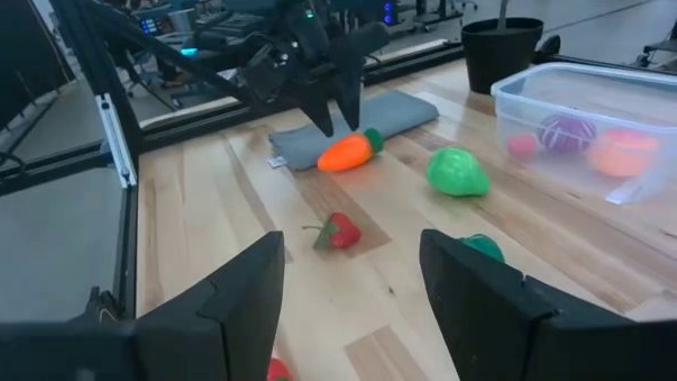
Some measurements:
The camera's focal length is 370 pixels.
If the robot's leftward approach in the camera view was meant to end in line with the purple striped toy, which error did it make, stopped short or overshot? -> overshot
In the unaltered camera image, is the purple striped toy to the left or right of the gripper? -> right
